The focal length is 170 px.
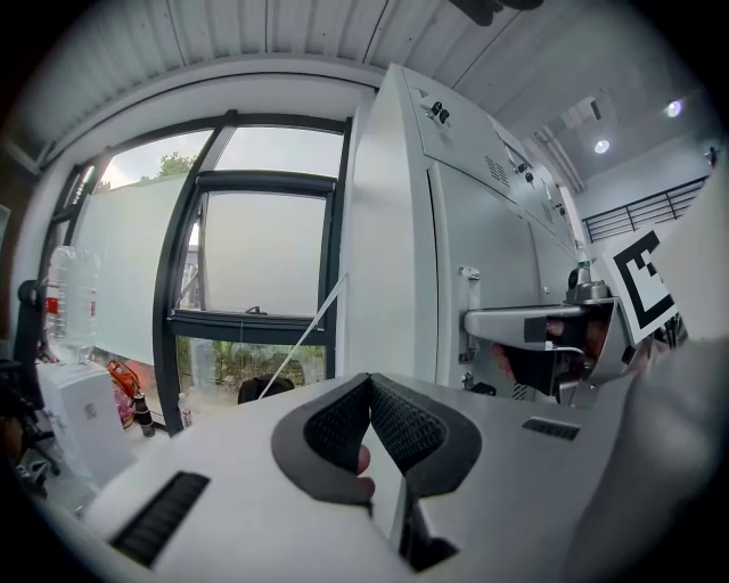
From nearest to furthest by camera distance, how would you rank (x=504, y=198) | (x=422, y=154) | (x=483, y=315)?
1. (x=483, y=315)
2. (x=422, y=154)
3. (x=504, y=198)

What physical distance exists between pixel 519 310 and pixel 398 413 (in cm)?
11.1

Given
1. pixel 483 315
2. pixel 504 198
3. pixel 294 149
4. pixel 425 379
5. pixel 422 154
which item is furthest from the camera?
pixel 294 149

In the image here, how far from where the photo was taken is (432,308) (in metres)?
0.177

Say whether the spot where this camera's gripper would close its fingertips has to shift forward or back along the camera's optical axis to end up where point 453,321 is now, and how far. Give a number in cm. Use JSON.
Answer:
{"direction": "forward", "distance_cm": 6.8}

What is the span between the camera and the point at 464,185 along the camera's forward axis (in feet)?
0.730

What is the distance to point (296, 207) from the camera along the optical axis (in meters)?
0.925

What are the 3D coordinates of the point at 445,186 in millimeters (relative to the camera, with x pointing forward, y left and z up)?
(209, -113, 148)

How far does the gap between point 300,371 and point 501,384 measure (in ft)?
3.433

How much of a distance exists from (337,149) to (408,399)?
1407 millimetres

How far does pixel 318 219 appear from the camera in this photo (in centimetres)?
95.7

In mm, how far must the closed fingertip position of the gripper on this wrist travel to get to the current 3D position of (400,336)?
92

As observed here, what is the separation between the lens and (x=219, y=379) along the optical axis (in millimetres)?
740

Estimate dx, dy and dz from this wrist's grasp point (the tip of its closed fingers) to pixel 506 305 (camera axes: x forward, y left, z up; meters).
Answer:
(0.106, -0.202, 0.031)

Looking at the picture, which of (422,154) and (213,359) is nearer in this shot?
(422,154)

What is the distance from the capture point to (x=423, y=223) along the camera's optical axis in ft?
0.613

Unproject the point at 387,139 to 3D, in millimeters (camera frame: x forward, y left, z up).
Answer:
(264, -41, 289)

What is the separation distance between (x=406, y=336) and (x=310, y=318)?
76.5cm

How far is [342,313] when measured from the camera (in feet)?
2.194

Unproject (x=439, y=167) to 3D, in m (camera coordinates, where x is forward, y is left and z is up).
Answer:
(0.211, -0.107, 0.182)

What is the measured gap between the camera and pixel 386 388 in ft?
0.285

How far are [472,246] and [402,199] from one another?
0.111m

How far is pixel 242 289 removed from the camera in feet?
2.761

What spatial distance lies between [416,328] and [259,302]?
0.950m

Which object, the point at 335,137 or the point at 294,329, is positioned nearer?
the point at 294,329

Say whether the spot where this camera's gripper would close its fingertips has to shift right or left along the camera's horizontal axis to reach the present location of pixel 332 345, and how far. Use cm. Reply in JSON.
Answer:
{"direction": "left", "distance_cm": 16.9}

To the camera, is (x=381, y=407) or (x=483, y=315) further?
(x=483, y=315)
